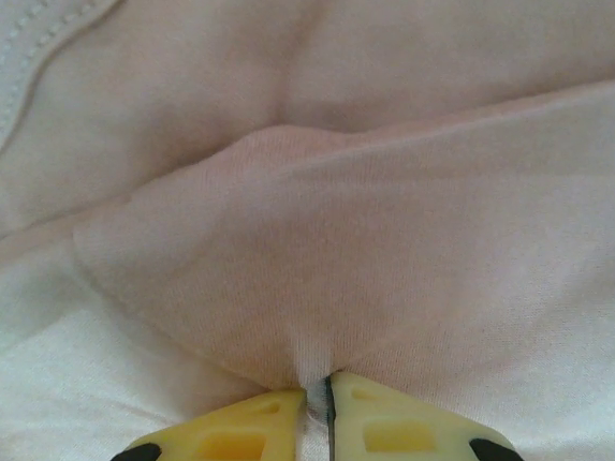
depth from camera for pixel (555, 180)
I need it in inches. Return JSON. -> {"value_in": 3.2}
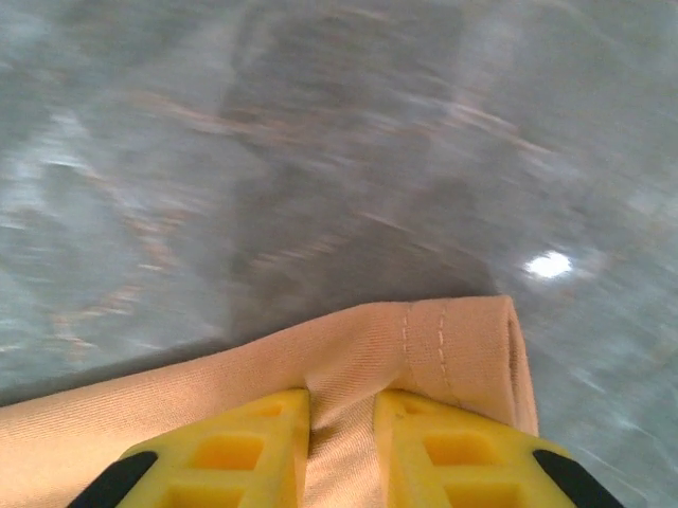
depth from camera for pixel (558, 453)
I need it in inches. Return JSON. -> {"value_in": 2.5}
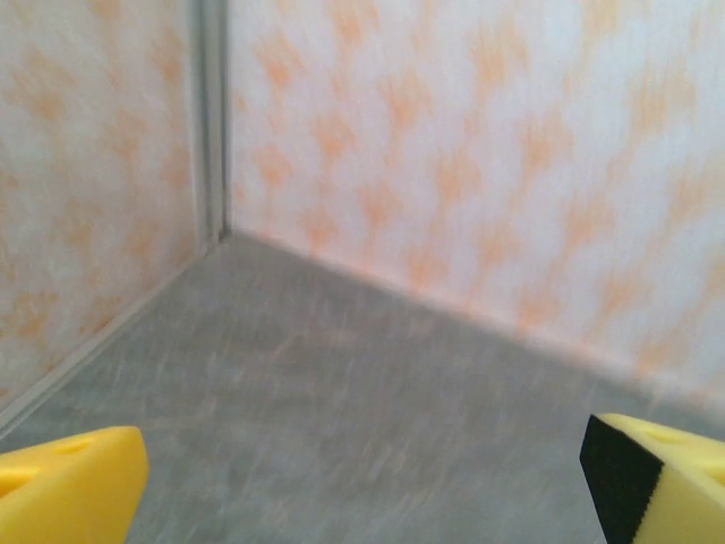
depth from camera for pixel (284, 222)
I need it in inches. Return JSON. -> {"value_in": 23.2}
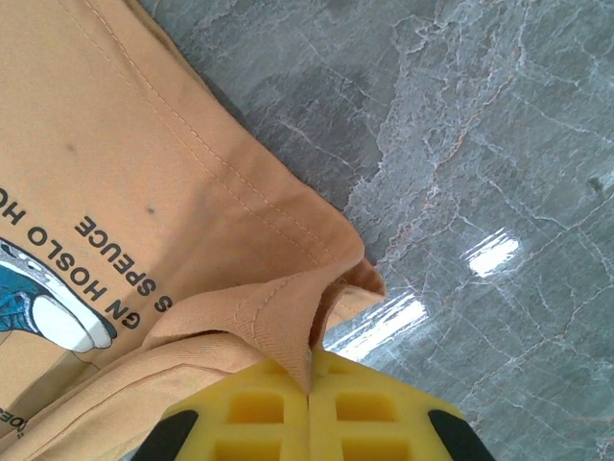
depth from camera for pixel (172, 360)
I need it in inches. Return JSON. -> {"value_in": 5.1}
